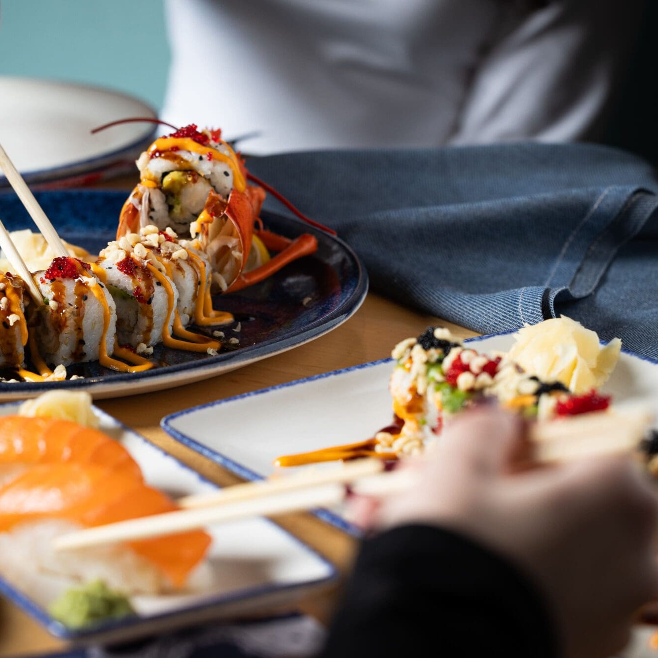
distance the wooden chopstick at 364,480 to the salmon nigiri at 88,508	9.2 centimetres.
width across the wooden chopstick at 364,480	0.8 centimetres.
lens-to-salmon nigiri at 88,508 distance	49.0 centimetres.
